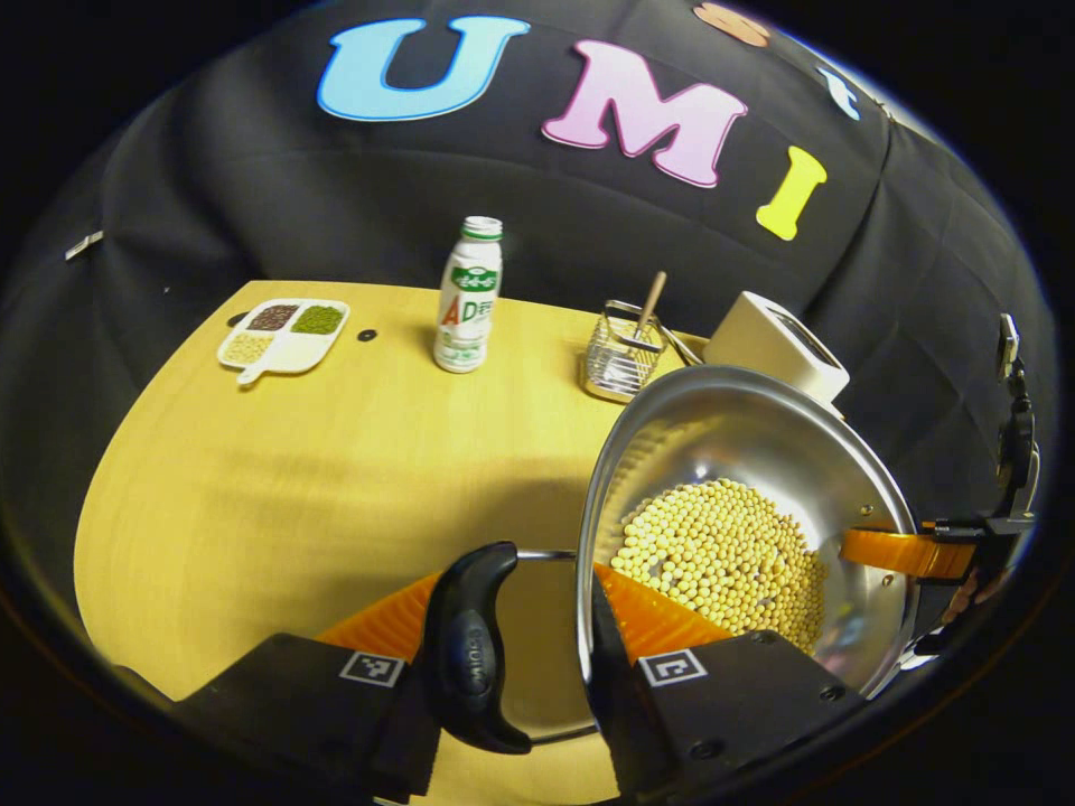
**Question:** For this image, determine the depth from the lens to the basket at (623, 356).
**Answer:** 44cm

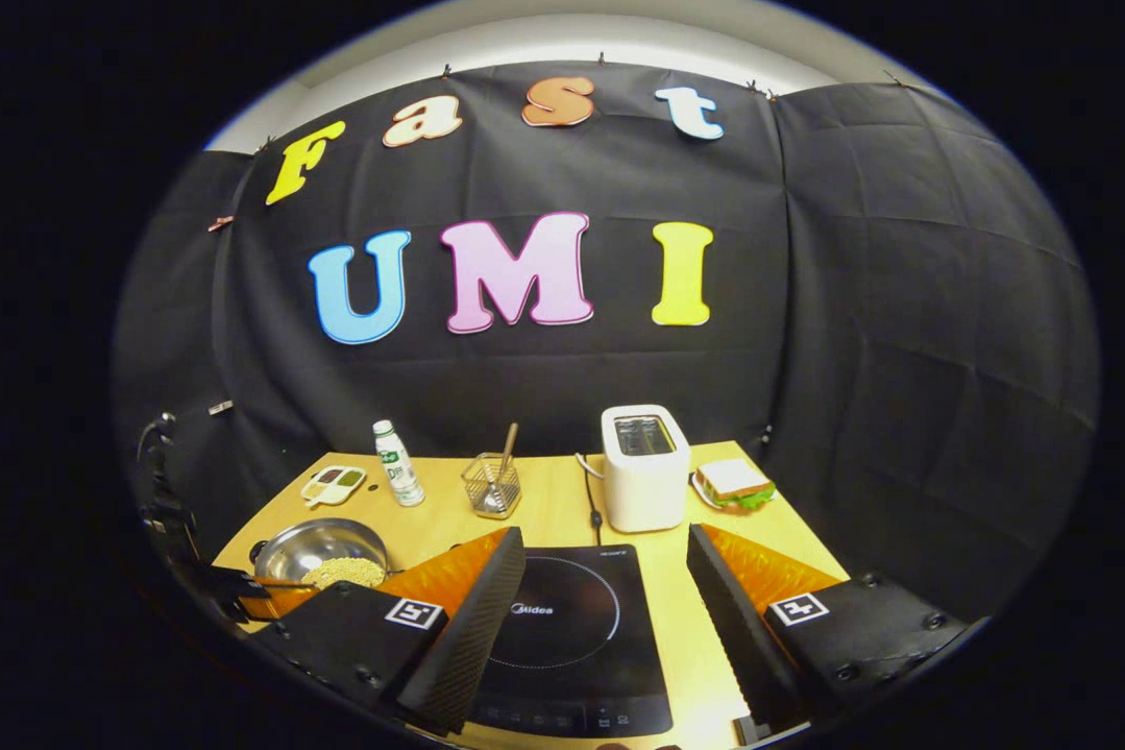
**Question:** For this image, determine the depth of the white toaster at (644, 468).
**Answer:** 47cm

